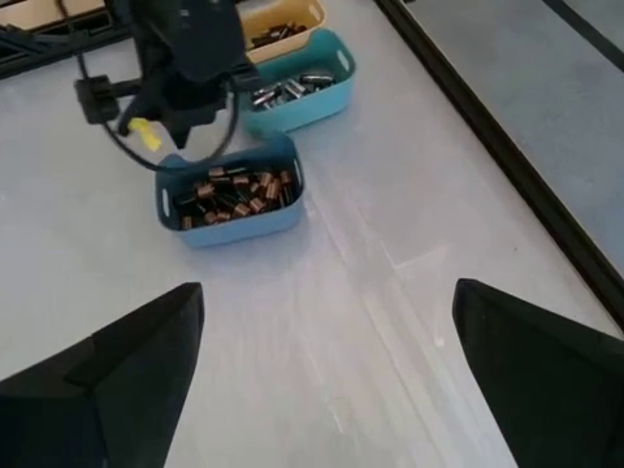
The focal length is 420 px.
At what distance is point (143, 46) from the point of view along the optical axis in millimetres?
369

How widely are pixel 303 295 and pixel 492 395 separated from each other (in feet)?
1.172

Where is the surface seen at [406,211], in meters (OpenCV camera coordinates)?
(0.106, -0.026, 0.485)

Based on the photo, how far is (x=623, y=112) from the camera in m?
1.584

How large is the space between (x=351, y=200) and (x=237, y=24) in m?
0.240

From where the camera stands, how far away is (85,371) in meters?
0.059

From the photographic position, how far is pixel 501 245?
0.460 metres

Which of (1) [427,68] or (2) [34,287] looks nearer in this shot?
(2) [34,287]

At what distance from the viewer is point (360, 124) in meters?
0.547

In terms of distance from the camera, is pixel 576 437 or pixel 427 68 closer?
pixel 576 437

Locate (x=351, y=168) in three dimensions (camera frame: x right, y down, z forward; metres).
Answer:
(0.047, -0.080, 0.516)

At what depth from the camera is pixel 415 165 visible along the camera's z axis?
0.512 m

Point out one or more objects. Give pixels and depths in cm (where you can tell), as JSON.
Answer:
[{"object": "yellow tray", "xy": [281, 26], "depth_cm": 62.6}, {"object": "green tray", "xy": [294, 89]}, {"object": "batteries", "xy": [233, 193], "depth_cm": 48.4}]

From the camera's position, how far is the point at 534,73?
1702 millimetres

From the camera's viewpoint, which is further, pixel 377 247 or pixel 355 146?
pixel 355 146

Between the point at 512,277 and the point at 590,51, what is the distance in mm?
1764

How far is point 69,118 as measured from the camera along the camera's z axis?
58.7cm

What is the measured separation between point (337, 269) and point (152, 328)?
0.386m
